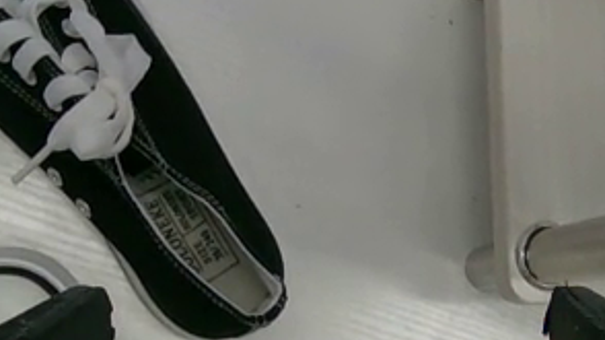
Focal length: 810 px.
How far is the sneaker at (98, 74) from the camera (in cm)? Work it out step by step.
Physical span ≈ 7.6 cm
Edge pixels: (10, 138), (154, 35)
Apparent span = sqrt((154 - 10)^2 + (138 - 35)^2) = 177 px
Distance from the camera = focal length * physical span / apparent span = 810 * 7.6 / 177 = 34.8 cm
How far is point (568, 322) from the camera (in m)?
0.14
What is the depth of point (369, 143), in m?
0.41
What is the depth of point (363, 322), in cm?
39.8
